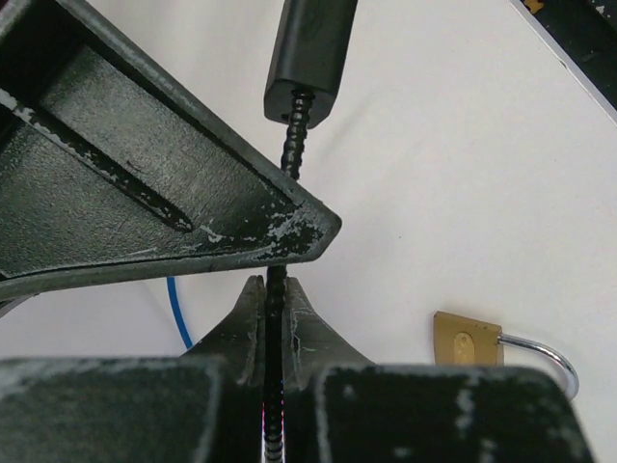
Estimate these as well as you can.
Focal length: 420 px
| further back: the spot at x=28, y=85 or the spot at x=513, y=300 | the spot at x=513, y=300 |
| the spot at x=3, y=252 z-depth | 0.084 m |
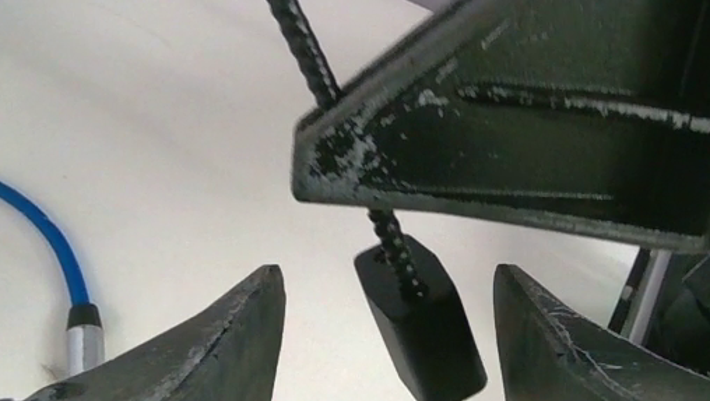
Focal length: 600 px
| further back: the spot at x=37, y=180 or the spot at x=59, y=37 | the spot at x=59, y=37 |
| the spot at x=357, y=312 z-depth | 0.470 m |
